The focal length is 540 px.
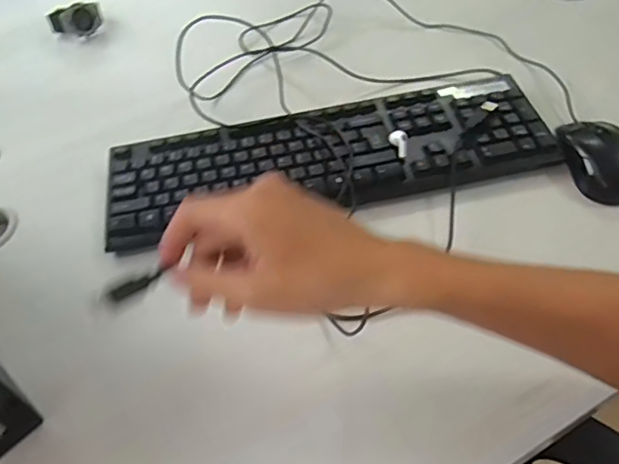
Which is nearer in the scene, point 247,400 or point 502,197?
point 247,400

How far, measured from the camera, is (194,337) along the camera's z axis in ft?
1.38

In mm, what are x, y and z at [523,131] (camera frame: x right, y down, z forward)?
(211, -99, 533)

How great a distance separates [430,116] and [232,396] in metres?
0.34

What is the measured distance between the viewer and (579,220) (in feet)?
1.63

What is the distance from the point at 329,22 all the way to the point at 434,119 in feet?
0.87

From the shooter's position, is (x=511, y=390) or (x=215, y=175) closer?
(x=511, y=390)

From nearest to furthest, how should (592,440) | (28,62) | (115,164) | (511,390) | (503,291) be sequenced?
(503,291)
(511,390)
(592,440)
(115,164)
(28,62)

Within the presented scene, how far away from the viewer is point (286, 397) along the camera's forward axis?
1.314 ft

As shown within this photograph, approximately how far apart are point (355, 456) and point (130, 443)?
164 mm

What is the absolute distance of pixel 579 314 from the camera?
294 mm

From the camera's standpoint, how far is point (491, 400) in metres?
0.37

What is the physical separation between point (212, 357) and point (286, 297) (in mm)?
142

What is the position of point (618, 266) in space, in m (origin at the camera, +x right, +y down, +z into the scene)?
(0.268, 0.029, 0.470)

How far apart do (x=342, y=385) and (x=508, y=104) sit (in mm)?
343

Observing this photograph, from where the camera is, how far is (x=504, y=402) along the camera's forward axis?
1.213ft

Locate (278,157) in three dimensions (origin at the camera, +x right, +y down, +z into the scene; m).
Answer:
(-0.032, -0.076, 0.545)

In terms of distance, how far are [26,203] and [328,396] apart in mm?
387

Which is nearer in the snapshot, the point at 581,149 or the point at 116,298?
the point at 116,298

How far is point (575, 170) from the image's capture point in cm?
51.6

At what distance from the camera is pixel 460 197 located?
0.50 m

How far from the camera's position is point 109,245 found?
0.50m

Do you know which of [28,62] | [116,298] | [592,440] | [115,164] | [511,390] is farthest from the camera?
[28,62]
